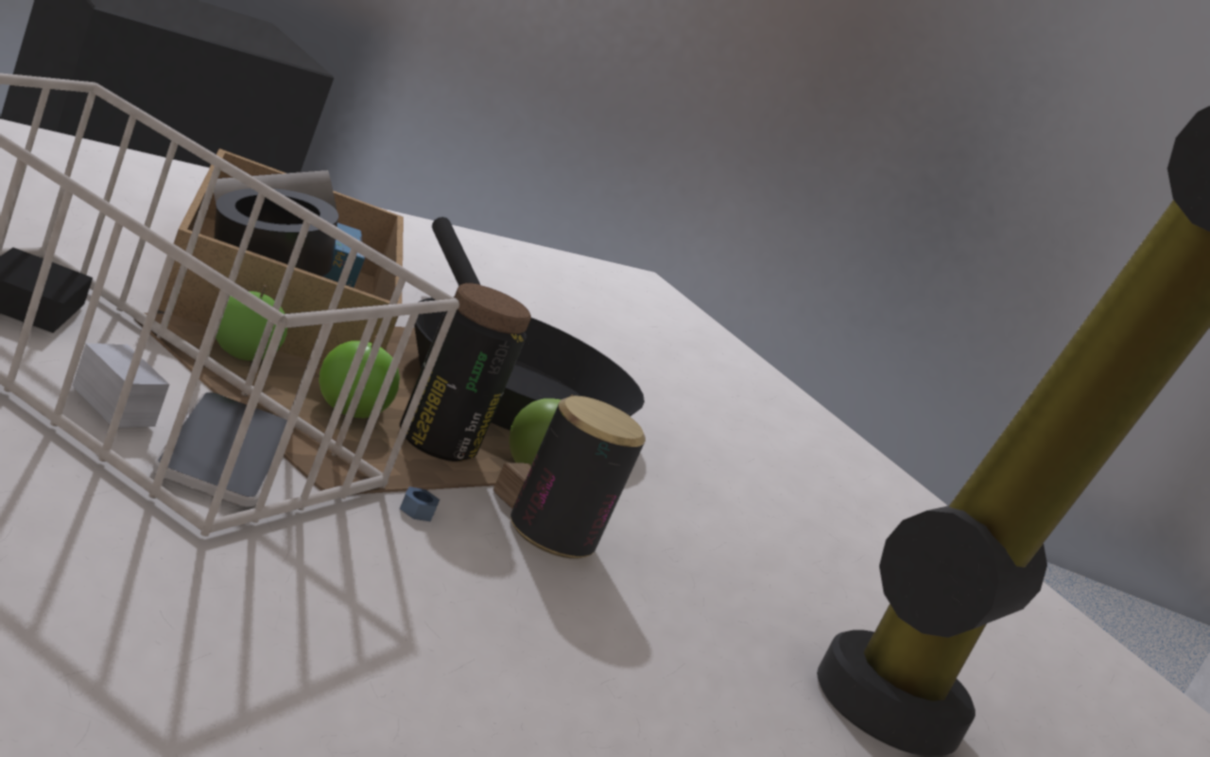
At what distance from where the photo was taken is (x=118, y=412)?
1015 mm

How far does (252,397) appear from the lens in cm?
96.0

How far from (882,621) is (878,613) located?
0.650 feet

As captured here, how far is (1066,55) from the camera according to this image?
12.680 feet

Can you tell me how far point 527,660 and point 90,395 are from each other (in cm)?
37.3

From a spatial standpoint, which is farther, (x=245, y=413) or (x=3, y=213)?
(x=3, y=213)

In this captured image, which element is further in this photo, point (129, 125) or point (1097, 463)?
point (129, 125)

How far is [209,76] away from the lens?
3.122m

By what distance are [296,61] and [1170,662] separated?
266.5cm

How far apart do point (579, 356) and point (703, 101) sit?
2.447 m

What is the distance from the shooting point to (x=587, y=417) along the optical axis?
1167 millimetres

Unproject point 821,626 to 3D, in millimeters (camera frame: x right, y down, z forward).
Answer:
(181, 207, 1269)

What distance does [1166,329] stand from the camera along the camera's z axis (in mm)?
1019

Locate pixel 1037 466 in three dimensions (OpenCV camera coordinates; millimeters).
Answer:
(304, 62, 1066)

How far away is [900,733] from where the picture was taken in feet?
3.650

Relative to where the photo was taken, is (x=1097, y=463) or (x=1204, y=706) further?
(x=1204, y=706)

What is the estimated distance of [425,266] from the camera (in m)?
1.758
